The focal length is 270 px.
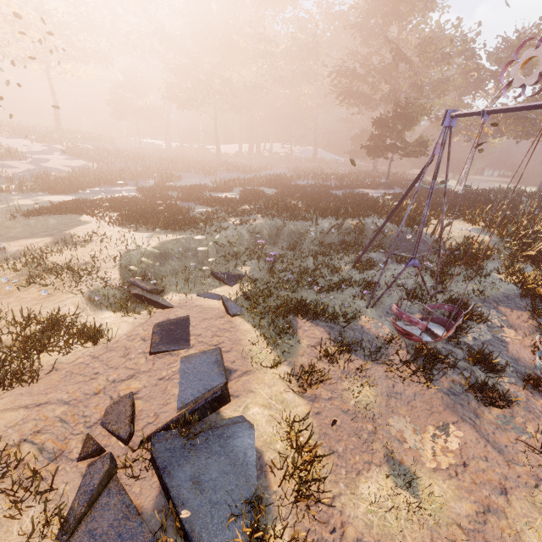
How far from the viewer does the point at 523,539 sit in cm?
399

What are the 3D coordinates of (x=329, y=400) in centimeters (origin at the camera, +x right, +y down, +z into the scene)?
(131, 289, 603)

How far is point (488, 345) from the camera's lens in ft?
27.4

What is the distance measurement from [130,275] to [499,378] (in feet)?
41.3

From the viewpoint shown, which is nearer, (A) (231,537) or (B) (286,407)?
(A) (231,537)

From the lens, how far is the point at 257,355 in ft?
23.8

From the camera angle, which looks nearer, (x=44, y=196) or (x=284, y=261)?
(x=284, y=261)

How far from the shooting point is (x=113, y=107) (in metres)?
49.3

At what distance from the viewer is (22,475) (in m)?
4.45

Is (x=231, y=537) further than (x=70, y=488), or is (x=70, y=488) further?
(x=70, y=488)

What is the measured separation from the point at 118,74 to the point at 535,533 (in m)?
88.3

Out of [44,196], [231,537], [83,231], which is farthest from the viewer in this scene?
[44,196]

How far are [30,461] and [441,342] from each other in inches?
400

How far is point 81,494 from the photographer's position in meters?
4.33

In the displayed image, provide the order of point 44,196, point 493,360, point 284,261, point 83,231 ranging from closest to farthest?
point 493,360 < point 284,261 < point 83,231 < point 44,196

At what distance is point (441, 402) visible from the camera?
6.44 m

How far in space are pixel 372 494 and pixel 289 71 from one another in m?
61.8

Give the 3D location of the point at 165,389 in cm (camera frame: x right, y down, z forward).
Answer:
(-244, 276, 628)

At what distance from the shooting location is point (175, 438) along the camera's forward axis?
16.2ft

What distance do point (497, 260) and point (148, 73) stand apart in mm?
75157

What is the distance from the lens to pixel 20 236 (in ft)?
46.2

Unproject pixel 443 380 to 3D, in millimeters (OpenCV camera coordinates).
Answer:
(4447, 2830, 6992)

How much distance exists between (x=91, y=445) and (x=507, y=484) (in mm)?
7365
